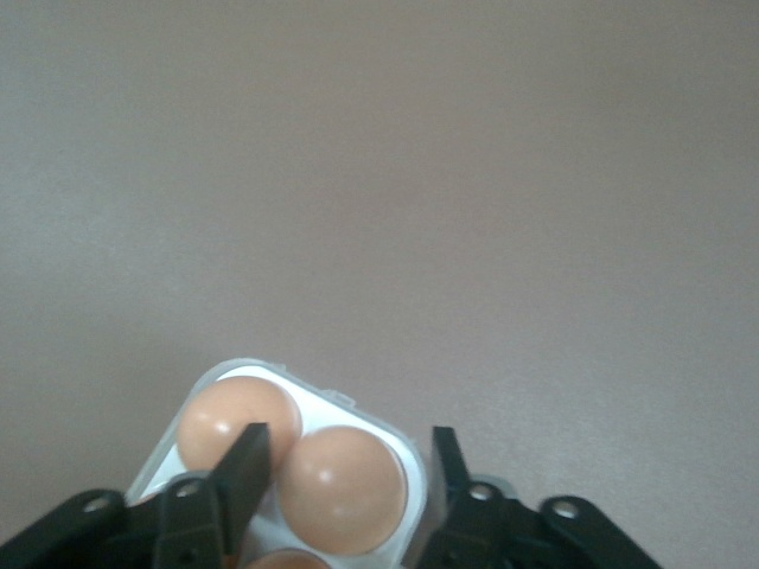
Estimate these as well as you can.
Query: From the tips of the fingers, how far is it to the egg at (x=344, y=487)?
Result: The fingertips are 1.8 cm from the egg at (x=344, y=487).
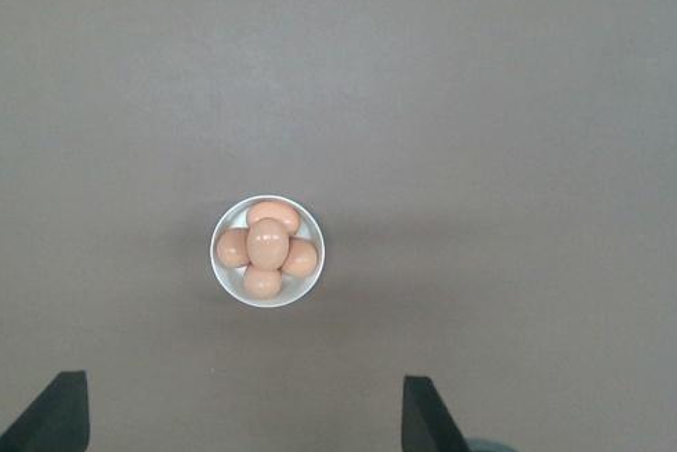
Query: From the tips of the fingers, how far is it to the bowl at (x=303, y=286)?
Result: The fingertips are 40.7 cm from the bowl at (x=303, y=286).
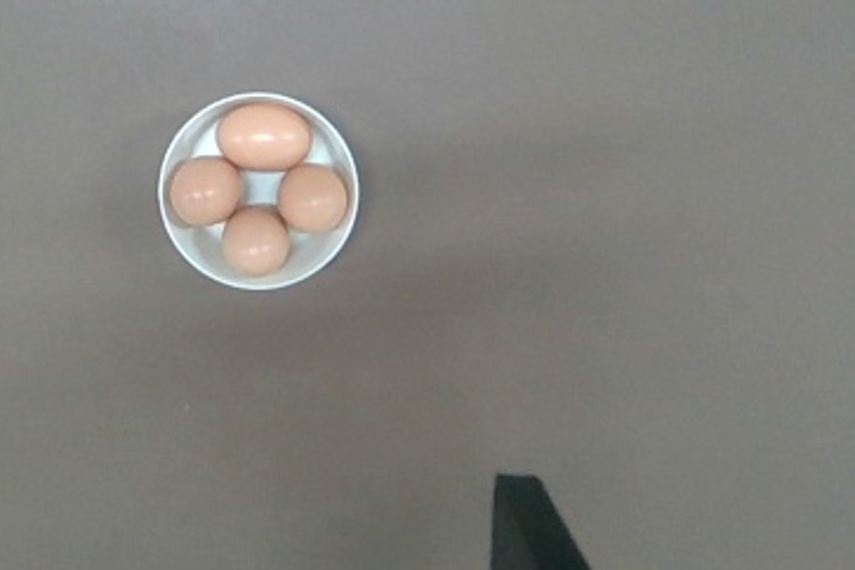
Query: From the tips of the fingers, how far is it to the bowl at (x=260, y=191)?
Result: The fingertips are 41.5 cm from the bowl at (x=260, y=191).
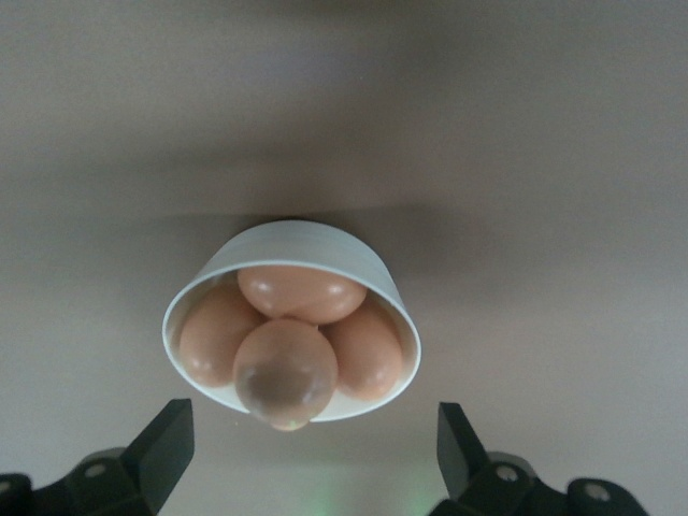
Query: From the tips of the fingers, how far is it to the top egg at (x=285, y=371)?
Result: The fingertips are 2.1 cm from the top egg at (x=285, y=371).
